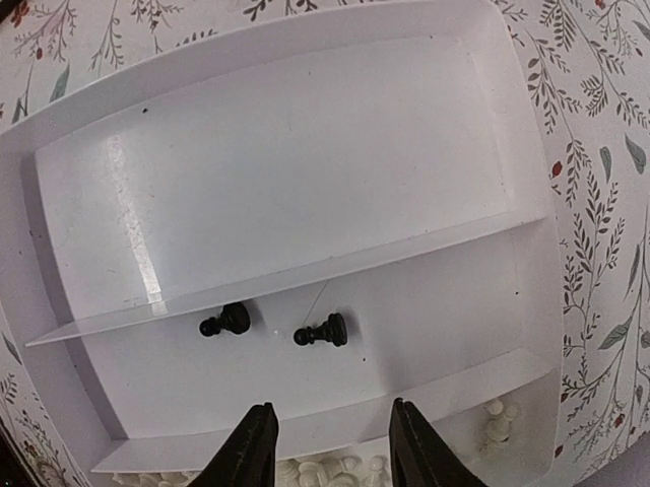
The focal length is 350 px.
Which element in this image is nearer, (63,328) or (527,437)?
(63,328)

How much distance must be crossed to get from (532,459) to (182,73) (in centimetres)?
28.7

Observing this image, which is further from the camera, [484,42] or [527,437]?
[527,437]

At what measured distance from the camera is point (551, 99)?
160 millimetres

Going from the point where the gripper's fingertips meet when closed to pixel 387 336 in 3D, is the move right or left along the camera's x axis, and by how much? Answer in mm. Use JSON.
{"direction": "right", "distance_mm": 29}

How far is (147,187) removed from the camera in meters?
0.149

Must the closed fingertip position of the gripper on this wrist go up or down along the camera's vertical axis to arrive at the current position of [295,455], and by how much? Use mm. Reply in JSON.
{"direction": "down", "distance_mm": 49}

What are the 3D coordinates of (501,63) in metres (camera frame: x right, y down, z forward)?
(0.082, -0.083, 0.133)

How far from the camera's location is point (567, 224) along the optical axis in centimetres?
16.9

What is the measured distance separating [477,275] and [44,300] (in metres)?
0.235

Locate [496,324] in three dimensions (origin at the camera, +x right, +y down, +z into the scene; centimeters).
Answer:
(9.2, 4.5, 16.9)

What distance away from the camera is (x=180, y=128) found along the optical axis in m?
0.148

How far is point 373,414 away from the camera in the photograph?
0.529 ft

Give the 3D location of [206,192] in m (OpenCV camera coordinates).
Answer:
(-0.055, -0.022, 0.152)

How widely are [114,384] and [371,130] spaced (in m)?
0.193

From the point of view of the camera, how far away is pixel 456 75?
0.504 ft

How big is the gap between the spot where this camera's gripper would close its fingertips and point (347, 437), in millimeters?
68

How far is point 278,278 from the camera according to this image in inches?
6.05

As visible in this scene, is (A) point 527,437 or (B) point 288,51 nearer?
(B) point 288,51

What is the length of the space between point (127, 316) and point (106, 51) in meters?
0.140

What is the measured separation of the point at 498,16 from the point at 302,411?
0.704 ft

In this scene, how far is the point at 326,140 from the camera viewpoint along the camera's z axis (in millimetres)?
153

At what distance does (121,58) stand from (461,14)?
0.558ft

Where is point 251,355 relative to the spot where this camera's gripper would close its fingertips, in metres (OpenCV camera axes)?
(-0.038, 0.004, 0.068)

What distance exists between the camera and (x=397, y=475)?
8.5 cm
